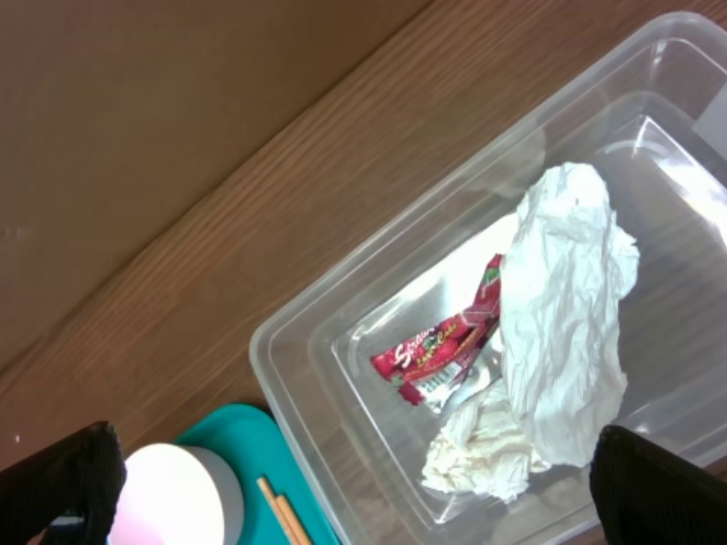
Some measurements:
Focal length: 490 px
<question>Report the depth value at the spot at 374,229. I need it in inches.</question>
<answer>Looks like 16.2 inches.</answer>
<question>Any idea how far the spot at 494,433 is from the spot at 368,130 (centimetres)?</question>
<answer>roughly 26.3 centimetres</answer>
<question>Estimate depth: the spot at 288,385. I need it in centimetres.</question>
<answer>32.4 centimetres.</answer>
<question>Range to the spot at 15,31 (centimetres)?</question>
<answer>About 26.6 centimetres from the camera.</answer>
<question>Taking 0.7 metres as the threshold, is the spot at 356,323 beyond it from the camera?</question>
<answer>no</answer>
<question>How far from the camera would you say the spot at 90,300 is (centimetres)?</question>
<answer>It's 51.7 centimetres away.</answer>
